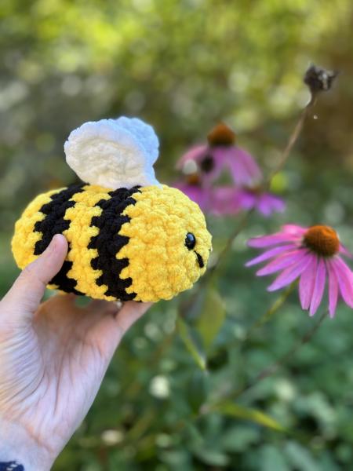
- Quick one: depth of the yellow body at pixel <140, 250>, in cm? A rough figure will do.
= 52
- how wide would u say the white crochet wing at pixel <114, 152> is
(Unit: cm) A rough figure will do.
= 7
- What would you say the width of the pink coneflower at pixel <220, 158> is, in cm? A rough figure will do.
= 8
- The yellow body at pixel <140, 250>, length end to end, in cm? A rough figure will do.
= 14
- Depth of the brown stem at pixel <267, 183> from the viewer, in cm? A rough figure will do.
= 66
